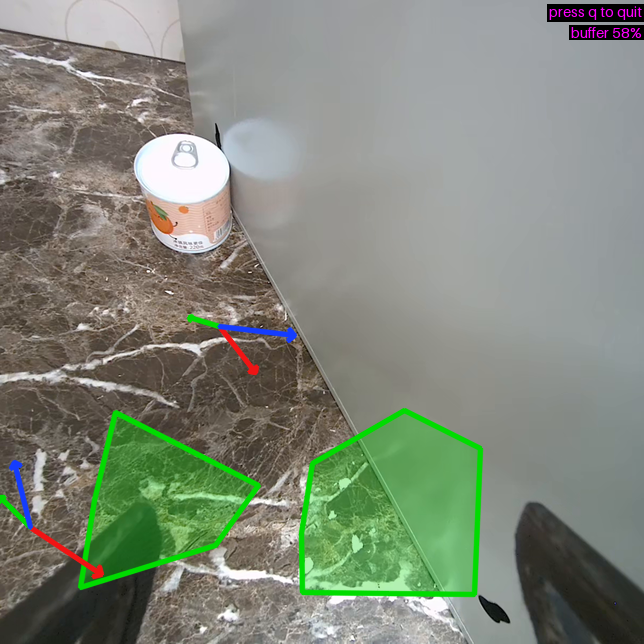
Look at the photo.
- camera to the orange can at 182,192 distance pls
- Depth: 0.298 m.
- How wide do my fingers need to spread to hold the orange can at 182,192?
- I'd estimate 0.068 m.
